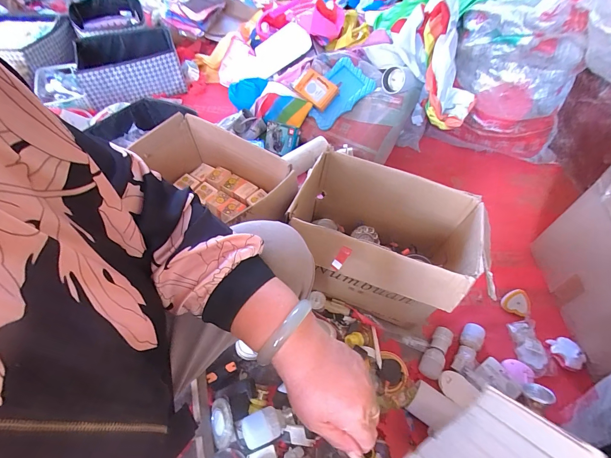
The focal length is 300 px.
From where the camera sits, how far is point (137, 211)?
279mm

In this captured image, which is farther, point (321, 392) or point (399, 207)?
point (399, 207)

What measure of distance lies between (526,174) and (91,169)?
1.315m

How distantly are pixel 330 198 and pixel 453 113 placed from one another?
21.16 inches

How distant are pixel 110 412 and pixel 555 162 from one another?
5.000 feet

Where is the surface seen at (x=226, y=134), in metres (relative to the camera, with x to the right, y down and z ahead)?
(-0.183, -0.220, 0.707)

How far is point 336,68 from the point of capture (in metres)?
1.052

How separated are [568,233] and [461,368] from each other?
45.7 centimetres

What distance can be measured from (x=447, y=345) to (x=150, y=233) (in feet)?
2.396

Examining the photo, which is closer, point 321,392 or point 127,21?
point 321,392

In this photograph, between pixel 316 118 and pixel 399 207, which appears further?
pixel 316 118

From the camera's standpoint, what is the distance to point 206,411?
2.169 ft

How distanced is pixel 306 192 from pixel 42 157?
0.664 m

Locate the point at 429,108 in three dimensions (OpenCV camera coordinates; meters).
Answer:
(0.375, -0.364, 0.924)

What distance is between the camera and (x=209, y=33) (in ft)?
6.317

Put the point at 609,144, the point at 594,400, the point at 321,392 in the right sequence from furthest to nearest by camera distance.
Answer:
the point at 609,144, the point at 594,400, the point at 321,392

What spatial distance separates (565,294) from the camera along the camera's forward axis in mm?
814

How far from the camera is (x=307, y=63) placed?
1.119m

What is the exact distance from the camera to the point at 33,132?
0.192m

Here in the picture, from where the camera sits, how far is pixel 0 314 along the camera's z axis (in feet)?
0.508

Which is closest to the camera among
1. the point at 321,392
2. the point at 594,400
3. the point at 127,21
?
the point at 321,392

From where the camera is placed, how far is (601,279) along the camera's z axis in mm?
706

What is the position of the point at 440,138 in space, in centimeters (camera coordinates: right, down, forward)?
(52.1, -34.8, 117.5)
